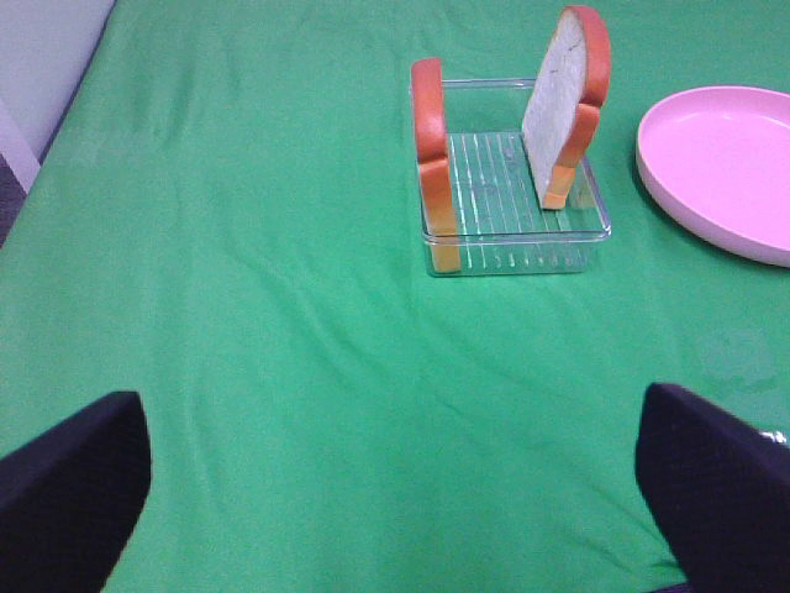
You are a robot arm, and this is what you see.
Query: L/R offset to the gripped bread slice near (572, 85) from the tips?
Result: right by 13.3 cm
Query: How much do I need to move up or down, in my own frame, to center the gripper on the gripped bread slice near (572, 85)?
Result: up by 4.0 cm
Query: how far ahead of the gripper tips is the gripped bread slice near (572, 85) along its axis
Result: 35.2 cm
